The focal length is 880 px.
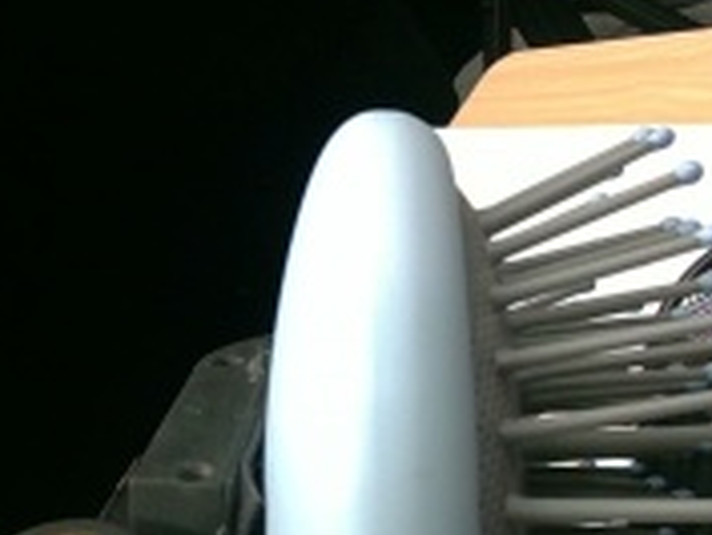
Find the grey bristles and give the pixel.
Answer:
[629,472]

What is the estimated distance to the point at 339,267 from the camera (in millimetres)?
78

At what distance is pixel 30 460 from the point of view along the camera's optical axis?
108.4cm

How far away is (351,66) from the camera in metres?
1.360

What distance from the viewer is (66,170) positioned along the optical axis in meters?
1.088

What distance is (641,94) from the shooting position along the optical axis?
54.9cm

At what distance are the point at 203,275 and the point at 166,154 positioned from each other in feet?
0.554

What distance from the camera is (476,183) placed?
1.857 ft

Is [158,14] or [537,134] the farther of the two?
[158,14]

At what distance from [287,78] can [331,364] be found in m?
1.245

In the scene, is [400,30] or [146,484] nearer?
[146,484]

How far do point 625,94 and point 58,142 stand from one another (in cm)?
74.0

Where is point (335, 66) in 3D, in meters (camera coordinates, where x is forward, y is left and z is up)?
(1.340, 0.028, 0.297)

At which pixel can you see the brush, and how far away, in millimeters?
(388, 532), 66 millimeters

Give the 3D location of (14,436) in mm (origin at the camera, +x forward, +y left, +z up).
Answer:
(1071, 417, -208)

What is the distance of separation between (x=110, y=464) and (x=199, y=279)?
10.77 inches

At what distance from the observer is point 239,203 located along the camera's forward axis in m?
1.249

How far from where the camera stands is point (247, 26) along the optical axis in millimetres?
1233

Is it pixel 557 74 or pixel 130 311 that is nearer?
pixel 557 74
